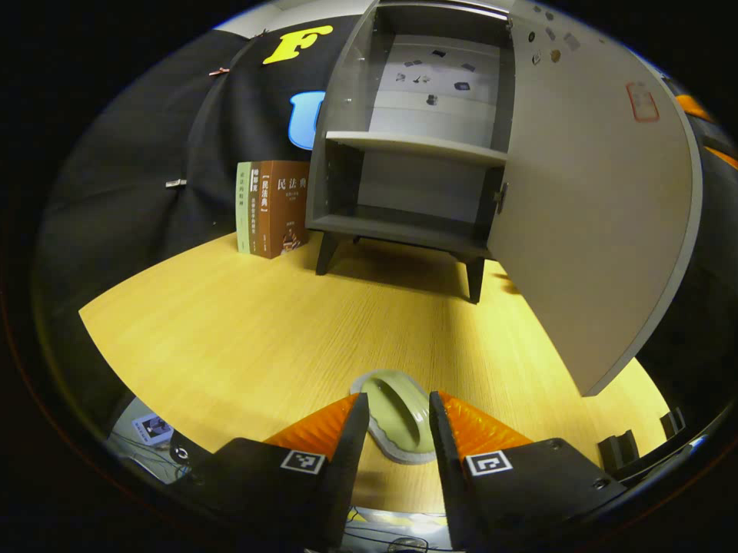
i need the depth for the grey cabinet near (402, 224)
49.6 centimeters

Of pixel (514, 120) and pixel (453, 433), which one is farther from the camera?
Pixel (514, 120)

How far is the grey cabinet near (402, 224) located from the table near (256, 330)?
35.9 centimeters

